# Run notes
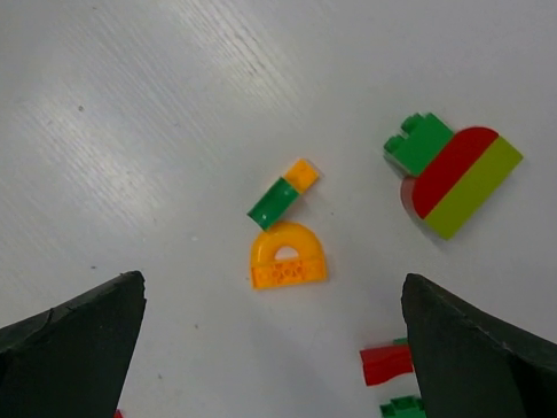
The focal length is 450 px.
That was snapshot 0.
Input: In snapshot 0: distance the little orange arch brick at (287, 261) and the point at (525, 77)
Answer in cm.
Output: Around 18.6 centimeters.
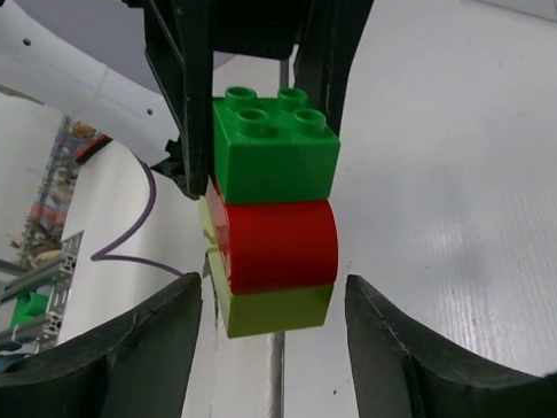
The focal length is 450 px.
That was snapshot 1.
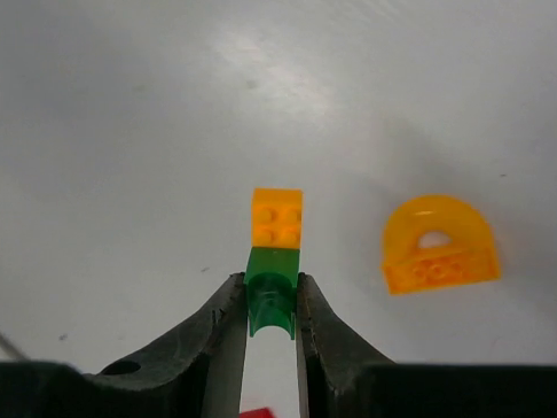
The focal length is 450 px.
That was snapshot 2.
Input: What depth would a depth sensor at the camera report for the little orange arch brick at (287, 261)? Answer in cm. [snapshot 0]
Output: Around 28.3 centimeters.
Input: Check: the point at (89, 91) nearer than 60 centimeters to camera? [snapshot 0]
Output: Yep.
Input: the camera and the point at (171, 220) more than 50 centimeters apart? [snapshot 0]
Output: Nope.
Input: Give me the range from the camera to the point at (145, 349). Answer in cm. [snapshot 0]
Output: Around 30.2 centimeters.
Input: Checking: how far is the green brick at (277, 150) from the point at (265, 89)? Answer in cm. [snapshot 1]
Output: Around 58.6 centimeters.
